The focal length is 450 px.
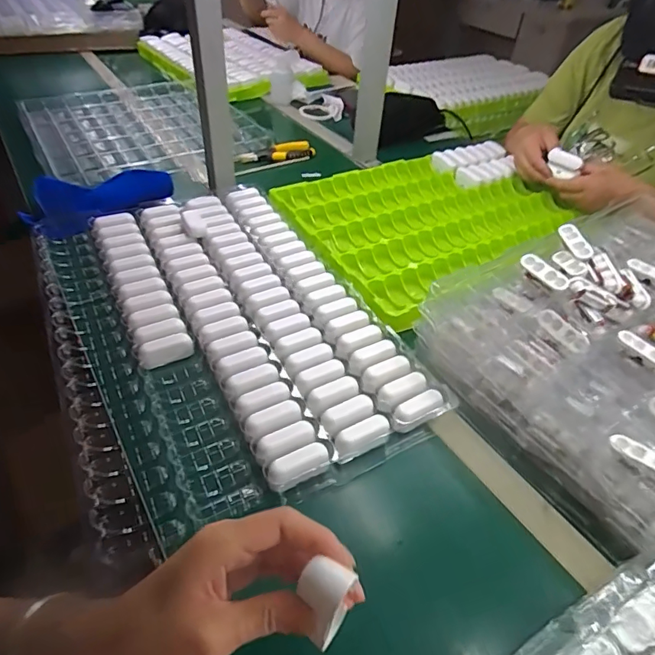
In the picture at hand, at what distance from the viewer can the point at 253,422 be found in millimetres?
482

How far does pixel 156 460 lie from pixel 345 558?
0.28 meters

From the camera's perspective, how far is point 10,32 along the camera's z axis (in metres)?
1.41

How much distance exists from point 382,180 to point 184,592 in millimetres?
836

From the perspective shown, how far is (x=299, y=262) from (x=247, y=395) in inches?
10.12

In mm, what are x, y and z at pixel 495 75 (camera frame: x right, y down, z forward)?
(521, -782, 1409)

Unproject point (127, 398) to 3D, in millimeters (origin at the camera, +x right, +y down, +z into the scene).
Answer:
(-228, 81, 521)

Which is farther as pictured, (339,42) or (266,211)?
(339,42)

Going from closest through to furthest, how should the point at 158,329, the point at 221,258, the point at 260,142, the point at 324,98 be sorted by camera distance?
1. the point at 158,329
2. the point at 221,258
3. the point at 260,142
4. the point at 324,98

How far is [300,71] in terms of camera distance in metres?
1.33

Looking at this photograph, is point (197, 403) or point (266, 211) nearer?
point (197, 403)

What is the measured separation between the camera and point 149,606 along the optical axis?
24.2 cm

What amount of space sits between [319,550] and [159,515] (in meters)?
0.24

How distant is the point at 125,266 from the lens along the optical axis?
0.66 m

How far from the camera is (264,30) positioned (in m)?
1.83

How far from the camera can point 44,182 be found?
0.81m

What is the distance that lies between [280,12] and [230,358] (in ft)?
4.50

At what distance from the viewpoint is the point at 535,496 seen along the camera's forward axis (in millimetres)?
474

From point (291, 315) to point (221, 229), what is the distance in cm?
23.6

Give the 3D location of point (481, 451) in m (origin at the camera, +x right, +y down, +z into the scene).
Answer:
(0.169, 0.136, 0.498)

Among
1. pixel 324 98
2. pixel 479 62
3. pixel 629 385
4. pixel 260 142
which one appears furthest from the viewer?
pixel 479 62

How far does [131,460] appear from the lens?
46.7 cm
